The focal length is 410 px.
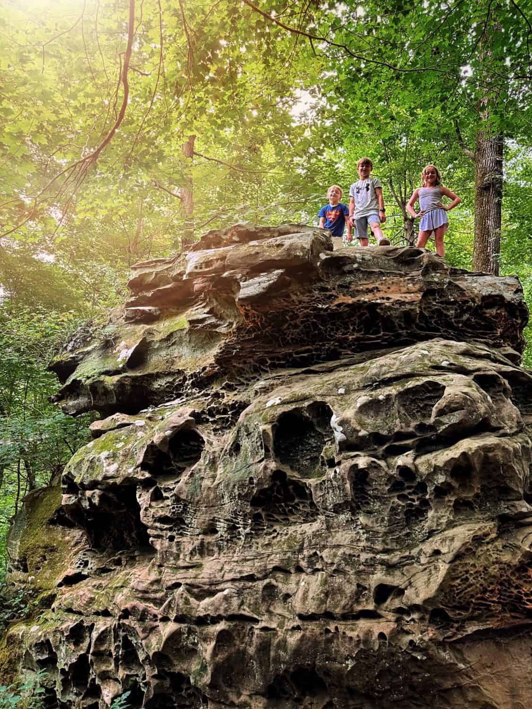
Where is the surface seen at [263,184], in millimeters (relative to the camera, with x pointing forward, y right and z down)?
(14359, -87, -6064)

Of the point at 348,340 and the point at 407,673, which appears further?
the point at 348,340

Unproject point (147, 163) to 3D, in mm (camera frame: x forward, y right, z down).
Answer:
(7358, -2180, -3504)

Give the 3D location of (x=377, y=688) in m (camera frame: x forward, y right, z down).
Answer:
(4.11, 1.10, 3.30)

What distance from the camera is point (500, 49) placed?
607 cm

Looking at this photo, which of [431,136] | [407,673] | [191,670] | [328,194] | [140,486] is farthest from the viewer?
[431,136]

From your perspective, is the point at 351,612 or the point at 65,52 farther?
the point at 65,52

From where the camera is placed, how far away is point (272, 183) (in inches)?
550

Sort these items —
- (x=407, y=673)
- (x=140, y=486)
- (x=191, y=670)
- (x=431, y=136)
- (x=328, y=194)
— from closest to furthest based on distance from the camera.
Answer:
(x=407, y=673) < (x=191, y=670) < (x=140, y=486) < (x=328, y=194) < (x=431, y=136)

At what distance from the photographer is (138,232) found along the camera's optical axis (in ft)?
38.7

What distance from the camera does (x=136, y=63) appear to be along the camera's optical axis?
7454 mm

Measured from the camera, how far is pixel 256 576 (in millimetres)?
4848

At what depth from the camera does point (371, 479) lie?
15.0 feet

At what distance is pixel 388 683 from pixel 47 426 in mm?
9143

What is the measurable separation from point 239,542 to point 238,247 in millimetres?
4412

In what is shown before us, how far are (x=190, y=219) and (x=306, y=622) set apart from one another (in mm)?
10353

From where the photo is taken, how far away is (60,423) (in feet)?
33.9

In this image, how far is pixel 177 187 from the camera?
12.9m

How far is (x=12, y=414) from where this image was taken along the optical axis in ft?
37.5

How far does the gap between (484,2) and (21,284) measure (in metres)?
14.6

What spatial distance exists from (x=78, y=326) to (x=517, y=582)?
9859 millimetres

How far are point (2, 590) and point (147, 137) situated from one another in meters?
9.68

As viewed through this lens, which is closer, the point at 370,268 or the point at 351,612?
the point at 351,612
